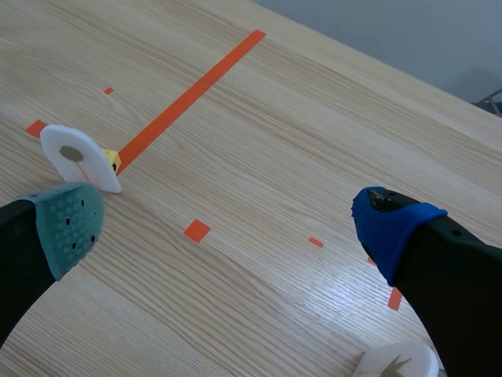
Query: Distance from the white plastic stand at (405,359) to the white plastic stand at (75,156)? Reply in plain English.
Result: Straight line: 0.306m.
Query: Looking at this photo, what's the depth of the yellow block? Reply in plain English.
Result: The depth is 0.309m.
